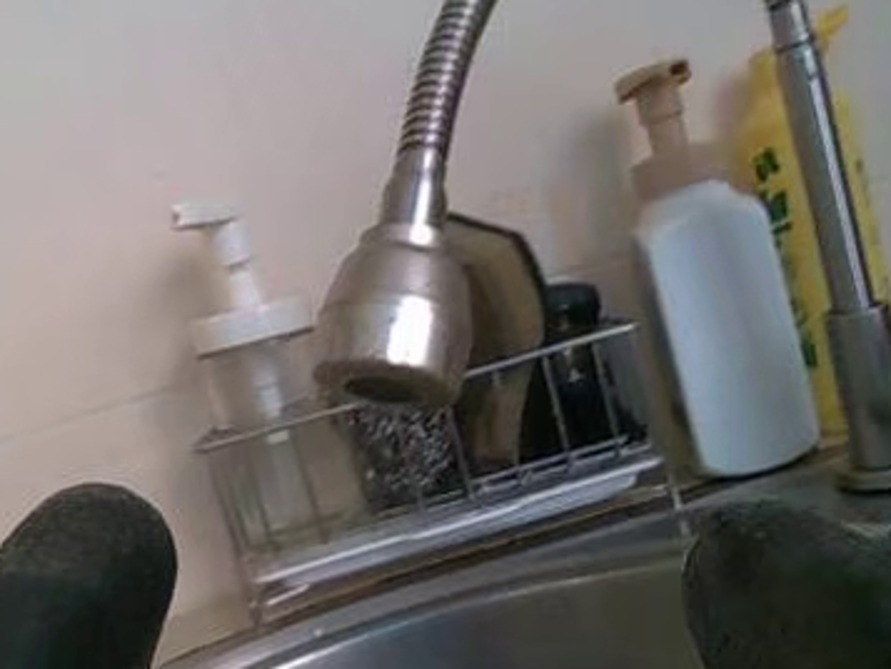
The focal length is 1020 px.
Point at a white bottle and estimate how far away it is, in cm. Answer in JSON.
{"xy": [725, 340], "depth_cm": 44.9}
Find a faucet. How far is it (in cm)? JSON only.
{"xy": [393, 323], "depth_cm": 25.2}
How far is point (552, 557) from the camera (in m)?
0.436
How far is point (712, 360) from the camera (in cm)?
45.1
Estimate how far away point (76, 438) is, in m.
0.510
